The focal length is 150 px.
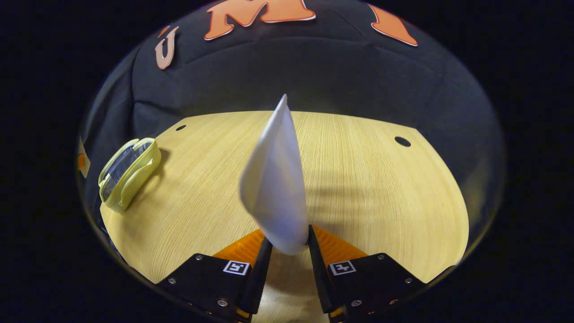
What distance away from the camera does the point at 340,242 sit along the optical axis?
9.9 cm

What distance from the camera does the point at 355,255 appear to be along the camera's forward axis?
7.6 centimetres

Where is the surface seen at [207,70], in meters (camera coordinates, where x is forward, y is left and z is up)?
(0.345, 0.295, 0.400)

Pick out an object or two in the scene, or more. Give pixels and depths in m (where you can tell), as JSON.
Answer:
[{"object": "light wooden table", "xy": [358, 188], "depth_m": 0.215}, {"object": "suitcase", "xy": [128, 172]}]

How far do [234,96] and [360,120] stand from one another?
46.1 cm

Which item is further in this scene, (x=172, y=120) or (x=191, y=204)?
(x=172, y=120)

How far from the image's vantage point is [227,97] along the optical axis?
18.12 inches

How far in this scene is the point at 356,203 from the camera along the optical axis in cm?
19.5

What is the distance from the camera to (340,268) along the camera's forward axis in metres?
0.059

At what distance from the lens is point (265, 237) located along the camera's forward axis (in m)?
0.112

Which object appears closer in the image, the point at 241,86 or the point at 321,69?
the point at 321,69

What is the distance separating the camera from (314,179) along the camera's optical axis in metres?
0.240

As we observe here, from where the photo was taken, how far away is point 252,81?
38.9 cm

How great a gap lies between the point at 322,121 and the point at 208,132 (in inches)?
14.55

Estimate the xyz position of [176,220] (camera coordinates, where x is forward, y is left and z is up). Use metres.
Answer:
(0.178, 0.195, -0.107)

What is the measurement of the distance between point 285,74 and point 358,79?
216mm

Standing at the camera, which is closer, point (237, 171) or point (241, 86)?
point (237, 171)

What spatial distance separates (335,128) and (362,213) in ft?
0.907
